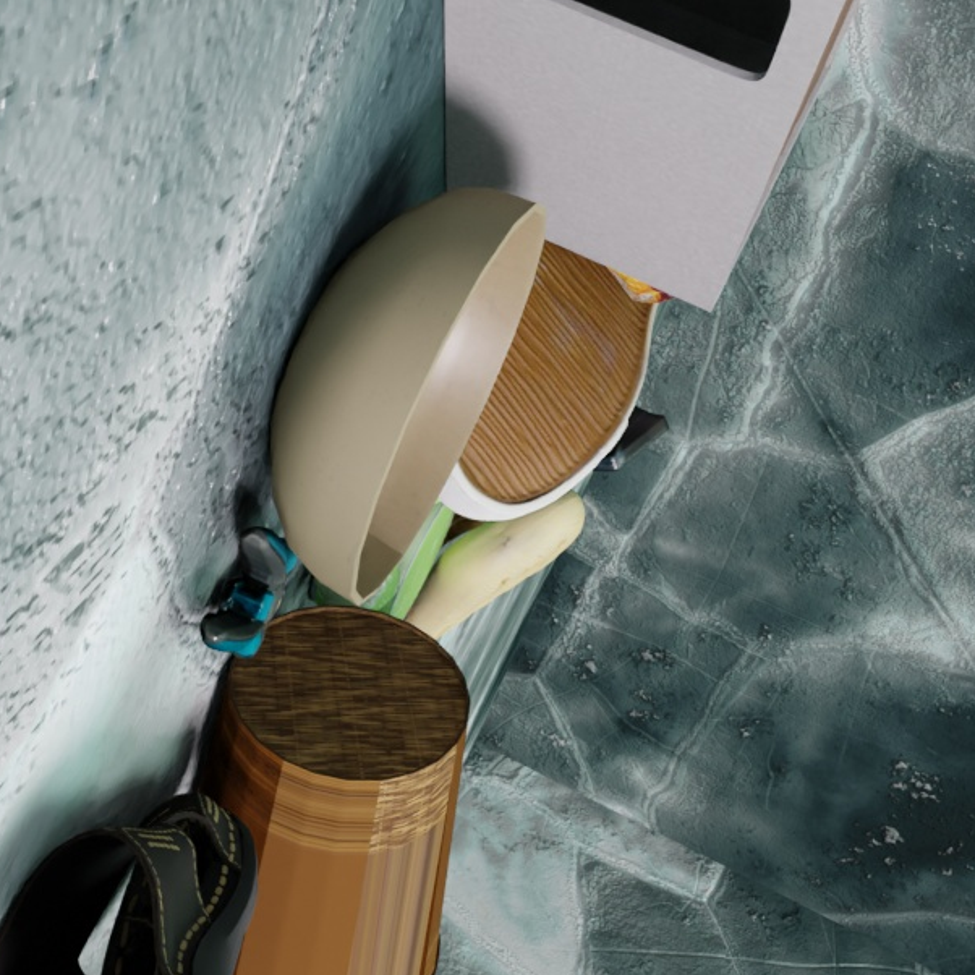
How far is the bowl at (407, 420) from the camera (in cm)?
52.1
